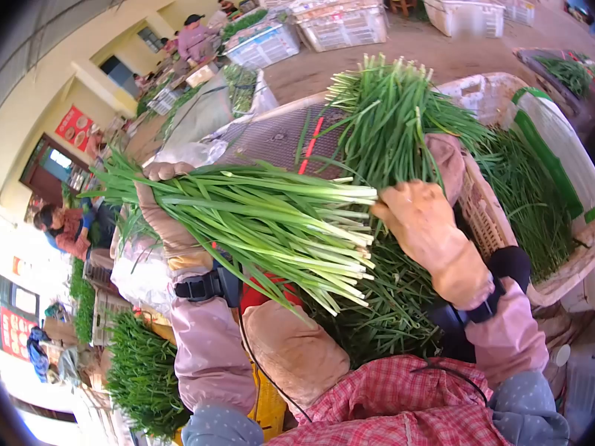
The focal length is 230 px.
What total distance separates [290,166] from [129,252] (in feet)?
2.168

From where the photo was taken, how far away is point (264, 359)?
387 millimetres

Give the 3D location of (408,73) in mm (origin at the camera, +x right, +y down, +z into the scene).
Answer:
(282, -385, 446)

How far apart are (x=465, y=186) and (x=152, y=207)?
0.710 m

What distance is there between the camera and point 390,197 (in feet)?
0.839

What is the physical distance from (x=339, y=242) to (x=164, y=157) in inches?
30.50

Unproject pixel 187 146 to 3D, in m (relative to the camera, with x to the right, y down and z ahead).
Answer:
(-0.448, -0.304, 0.812)

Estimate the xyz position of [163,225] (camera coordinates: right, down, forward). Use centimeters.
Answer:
(-18.3, 0.4, 27.5)

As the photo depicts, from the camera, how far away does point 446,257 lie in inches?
8.35

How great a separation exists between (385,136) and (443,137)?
0.146 metres

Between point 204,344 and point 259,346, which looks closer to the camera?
point 204,344

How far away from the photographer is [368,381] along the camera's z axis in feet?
0.988

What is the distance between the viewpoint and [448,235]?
213 millimetres

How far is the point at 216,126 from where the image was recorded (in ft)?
3.022

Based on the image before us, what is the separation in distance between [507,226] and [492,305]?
0.265 meters

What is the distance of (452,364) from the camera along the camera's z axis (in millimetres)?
283

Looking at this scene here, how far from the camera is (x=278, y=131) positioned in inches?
27.04

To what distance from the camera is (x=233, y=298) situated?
0.308 metres

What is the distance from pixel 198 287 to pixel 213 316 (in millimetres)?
43
